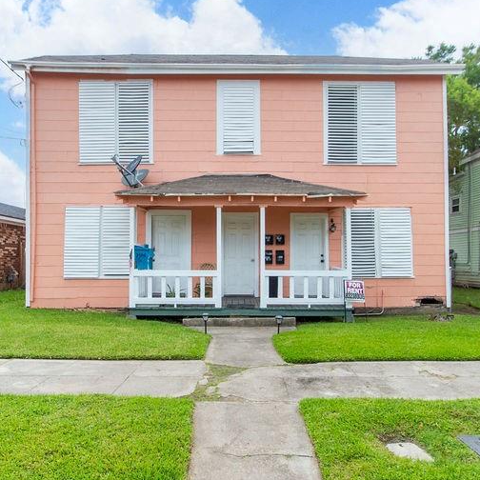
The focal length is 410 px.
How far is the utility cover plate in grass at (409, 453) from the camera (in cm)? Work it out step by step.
Endpoints: (385, 445), (432, 457)
True size ≈ 36.1 cm
Size in the image = √((432 − 385)² + (457 − 445)²) = 49 px
Distance = focal length × true size ÷ size in the image = 410 × 36.1 ÷ 49 = 302.1 cm
